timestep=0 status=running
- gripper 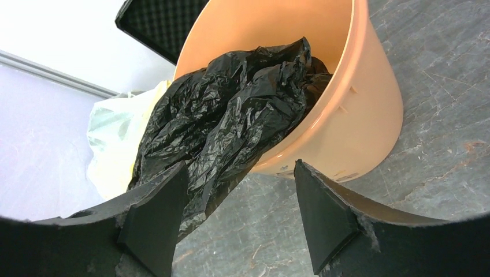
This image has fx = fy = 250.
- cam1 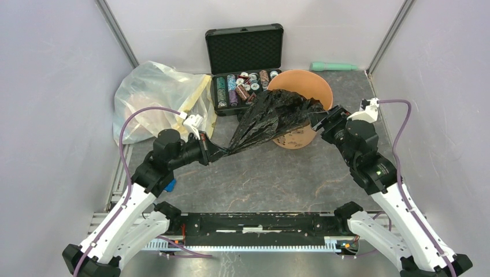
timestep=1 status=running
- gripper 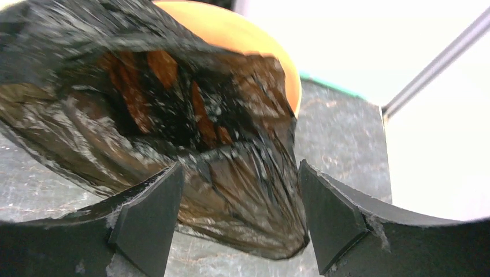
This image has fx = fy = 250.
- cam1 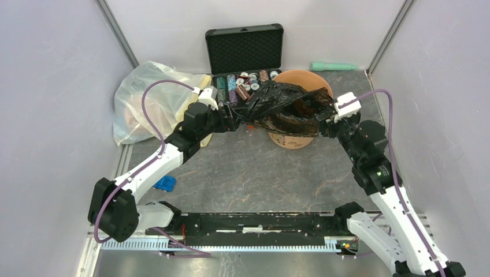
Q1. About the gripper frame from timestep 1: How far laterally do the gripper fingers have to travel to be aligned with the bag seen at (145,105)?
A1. 11.7 centimetres to the left

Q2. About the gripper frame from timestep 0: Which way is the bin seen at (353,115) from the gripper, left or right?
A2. Right

